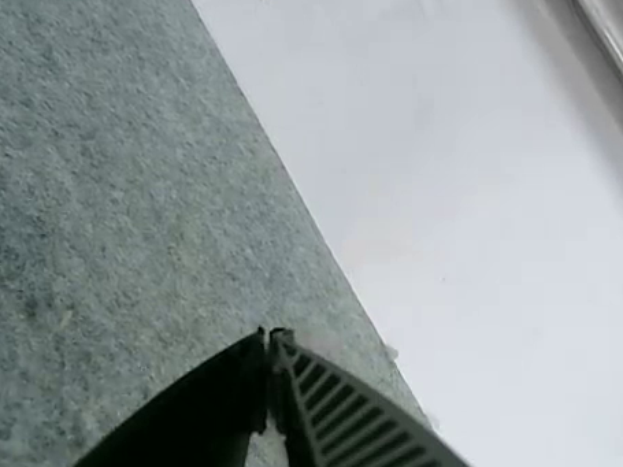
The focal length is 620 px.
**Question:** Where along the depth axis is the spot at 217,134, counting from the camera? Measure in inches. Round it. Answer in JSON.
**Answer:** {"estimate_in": 17}

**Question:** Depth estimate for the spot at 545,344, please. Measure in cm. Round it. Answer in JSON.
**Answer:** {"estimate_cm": 44}

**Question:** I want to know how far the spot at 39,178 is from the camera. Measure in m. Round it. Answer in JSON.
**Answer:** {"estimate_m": 0.27}

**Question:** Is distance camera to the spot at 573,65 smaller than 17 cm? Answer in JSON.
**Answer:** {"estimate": false}

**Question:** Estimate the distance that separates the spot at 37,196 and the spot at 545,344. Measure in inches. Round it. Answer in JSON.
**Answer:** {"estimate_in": 14}

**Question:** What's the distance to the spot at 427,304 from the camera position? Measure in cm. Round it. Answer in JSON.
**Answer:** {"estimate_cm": 47}

